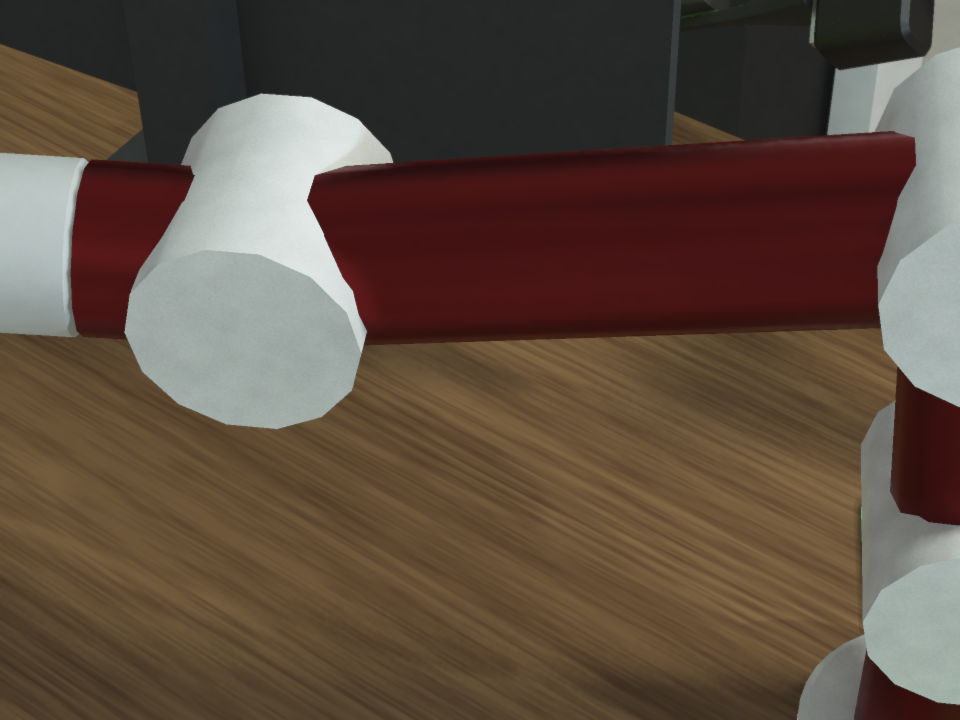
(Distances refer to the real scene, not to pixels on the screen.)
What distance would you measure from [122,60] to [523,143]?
25.9 centimetres

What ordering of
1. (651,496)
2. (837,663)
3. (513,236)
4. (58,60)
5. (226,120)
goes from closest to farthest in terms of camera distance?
(513,236) → (226,120) → (837,663) → (651,496) → (58,60)

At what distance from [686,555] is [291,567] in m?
0.196

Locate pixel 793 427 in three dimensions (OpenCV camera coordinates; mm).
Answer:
(166, 36, 1064)

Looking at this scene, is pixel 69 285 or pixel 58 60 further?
pixel 58 60

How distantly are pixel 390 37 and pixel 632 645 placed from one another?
323mm

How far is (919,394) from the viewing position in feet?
2.361

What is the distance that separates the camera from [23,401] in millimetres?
1086

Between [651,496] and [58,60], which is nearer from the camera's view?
[651,496]

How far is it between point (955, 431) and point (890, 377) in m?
0.380

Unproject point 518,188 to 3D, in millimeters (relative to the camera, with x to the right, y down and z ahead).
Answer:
(14, -61, 714)

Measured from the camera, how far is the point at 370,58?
1.022 m

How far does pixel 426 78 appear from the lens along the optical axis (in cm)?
101.0

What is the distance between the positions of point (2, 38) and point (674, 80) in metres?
0.437

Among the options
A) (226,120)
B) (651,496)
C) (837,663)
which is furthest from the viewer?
(651,496)

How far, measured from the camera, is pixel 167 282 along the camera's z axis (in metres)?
0.725

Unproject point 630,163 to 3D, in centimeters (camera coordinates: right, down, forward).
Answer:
(5.3, -6.9, 70.9)

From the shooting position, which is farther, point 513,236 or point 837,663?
point 837,663

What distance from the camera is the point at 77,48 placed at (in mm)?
1137

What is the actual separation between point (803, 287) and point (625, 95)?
0.288 meters

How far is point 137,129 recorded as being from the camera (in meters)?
1.268

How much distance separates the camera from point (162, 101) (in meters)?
1.084

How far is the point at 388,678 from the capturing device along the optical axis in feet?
3.098
